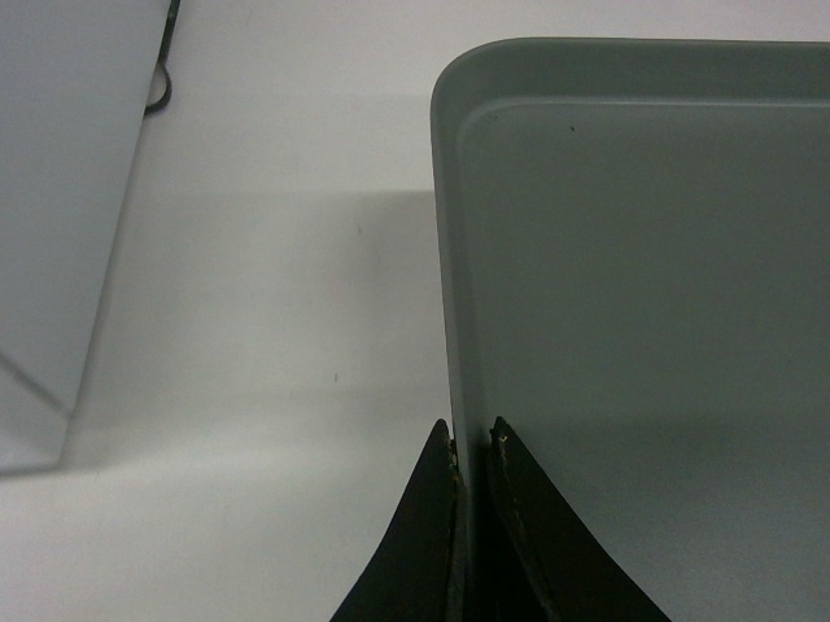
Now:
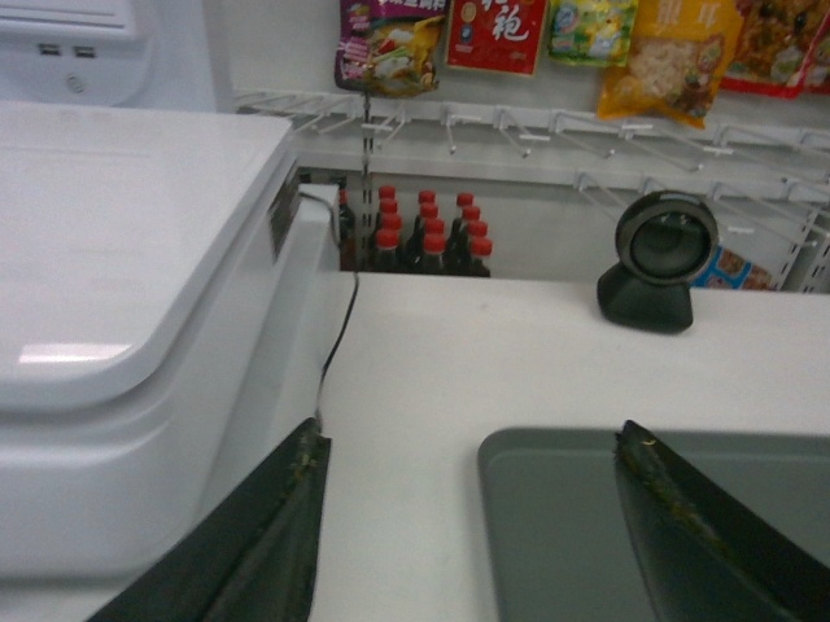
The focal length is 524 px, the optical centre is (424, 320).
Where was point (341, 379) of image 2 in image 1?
[197, 60]
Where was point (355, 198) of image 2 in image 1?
out of view
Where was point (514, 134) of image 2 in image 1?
out of view
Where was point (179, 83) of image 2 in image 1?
out of view
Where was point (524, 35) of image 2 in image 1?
out of view
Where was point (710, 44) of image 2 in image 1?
out of view
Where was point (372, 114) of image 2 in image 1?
out of view
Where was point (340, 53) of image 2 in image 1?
out of view
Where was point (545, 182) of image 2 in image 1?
out of view
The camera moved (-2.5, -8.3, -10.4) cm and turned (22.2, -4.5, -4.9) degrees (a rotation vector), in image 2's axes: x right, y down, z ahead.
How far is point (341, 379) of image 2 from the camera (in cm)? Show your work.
Same point in image 1: (197, 60)
Lens distortion: small
Corrected for the turn = (197, 60) rotated by (-22.2, 4.5, 4.9) degrees = (277, 271)
Disparity in y = 271 - 379 = -108 px
Pixels from centre = 271 - 320 = -49 px
Depth = (focal length × move down - pixels from centre × move ahead) / disparity = (524 × (-8.3) - (-49) × (-10.4)) / (-108) = (-4349.2 - 509.6) / (-108) = -4858.8 / (-108) = 45.0 cm
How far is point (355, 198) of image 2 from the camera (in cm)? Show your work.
Same point in image 1: out of view, so can't triangulate
Depth ≈ 103.0 cm
